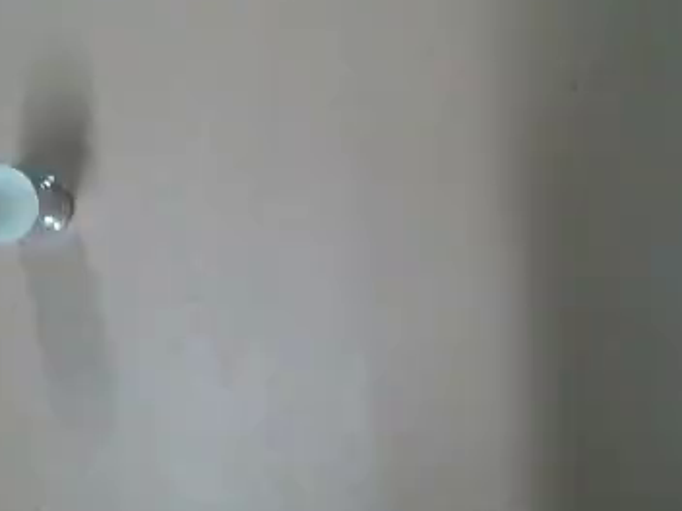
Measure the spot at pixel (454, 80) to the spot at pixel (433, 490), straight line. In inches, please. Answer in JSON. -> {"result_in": 13.8}
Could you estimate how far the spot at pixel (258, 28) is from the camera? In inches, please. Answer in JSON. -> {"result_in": 25.0}
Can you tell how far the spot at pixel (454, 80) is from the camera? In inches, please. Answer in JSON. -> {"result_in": 24.9}
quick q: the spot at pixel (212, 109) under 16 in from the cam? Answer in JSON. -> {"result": false}
